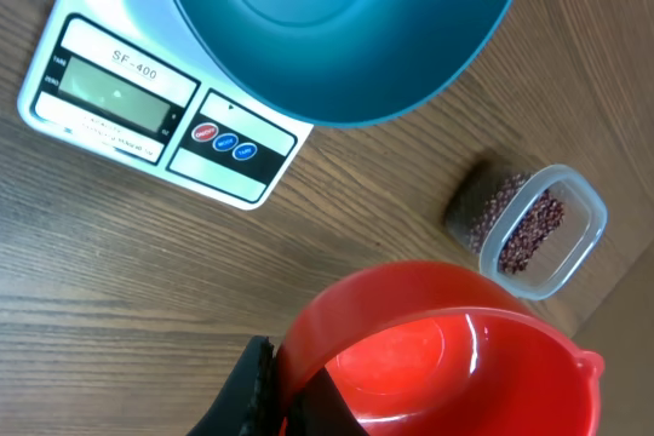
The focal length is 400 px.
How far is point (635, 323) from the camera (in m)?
0.683
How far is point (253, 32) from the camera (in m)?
0.195
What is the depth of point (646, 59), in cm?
43.7
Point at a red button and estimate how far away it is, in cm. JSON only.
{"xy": [206, 131], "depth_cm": 23.3}
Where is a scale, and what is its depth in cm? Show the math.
Location: (128, 92)
Opposite edges: (40, 39), (302, 143)
Apparent span = sqrt((302 - 40)^2 + (143 - 39)^2) = 282 px
Actual span: about 15.2 cm
Distance from the camera = focal length * actual span / apparent span = 400 * 15.2 / 282 = 21.6 cm
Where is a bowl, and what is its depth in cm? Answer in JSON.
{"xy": [343, 61], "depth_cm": 20.9}
